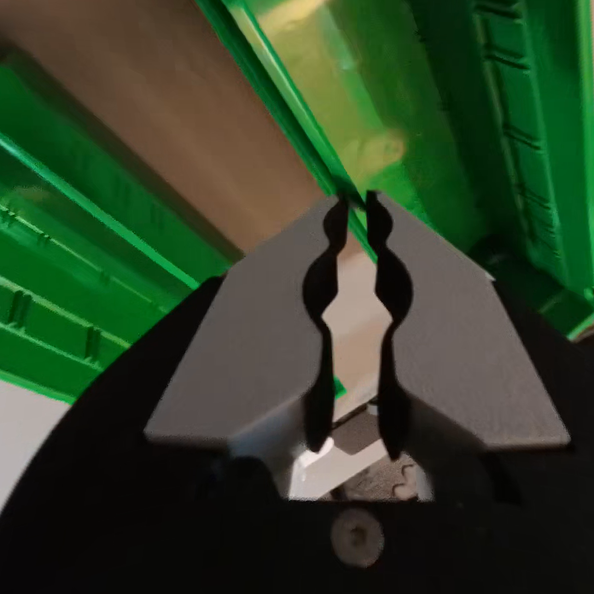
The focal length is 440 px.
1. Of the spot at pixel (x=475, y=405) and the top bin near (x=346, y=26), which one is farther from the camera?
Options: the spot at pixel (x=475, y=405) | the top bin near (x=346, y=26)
the top bin near (x=346, y=26)
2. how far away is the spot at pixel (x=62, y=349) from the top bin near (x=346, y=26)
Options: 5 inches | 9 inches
9 inches
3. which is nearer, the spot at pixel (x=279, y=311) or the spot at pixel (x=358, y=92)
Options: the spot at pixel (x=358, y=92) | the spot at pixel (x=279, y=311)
the spot at pixel (x=279, y=311)
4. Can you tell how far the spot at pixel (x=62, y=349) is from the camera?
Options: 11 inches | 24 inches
11 inches
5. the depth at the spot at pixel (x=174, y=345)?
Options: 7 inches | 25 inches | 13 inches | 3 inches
3 inches
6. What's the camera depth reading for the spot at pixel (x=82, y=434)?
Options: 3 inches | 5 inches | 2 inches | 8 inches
3 inches
